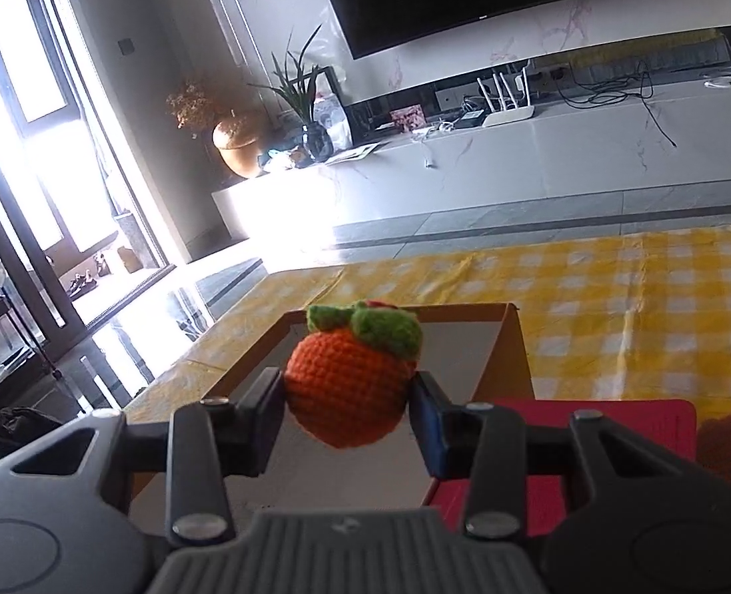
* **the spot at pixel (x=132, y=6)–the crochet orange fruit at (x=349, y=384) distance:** 282.1 centimetres
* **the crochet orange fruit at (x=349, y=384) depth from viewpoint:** 13.0 centimetres
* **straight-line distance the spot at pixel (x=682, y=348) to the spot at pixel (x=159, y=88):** 264.1 centimetres
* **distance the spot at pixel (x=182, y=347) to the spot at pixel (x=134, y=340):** 39.2 centimetres
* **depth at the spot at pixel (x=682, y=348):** 35.7 centimetres
